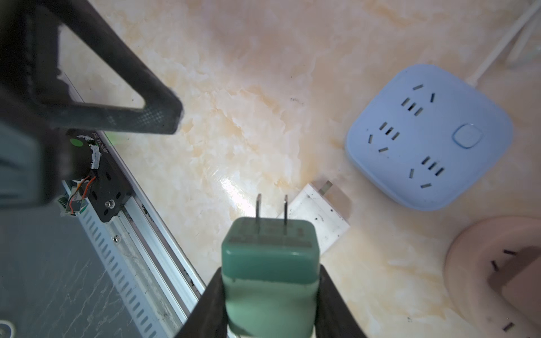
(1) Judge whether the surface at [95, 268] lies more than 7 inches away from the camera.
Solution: yes
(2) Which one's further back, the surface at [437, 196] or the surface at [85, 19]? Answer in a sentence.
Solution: For the surface at [437, 196] versus the surface at [85, 19], the deeper object is the surface at [437, 196].
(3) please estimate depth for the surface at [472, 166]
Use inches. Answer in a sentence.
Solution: In this image, the depth of the surface at [472, 166] is roughly 5.8 inches.
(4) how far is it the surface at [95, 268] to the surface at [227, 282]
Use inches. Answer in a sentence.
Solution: A string stretched from the surface at [95, 268] to the surface at [227, 282] would measure 14.1 inches.
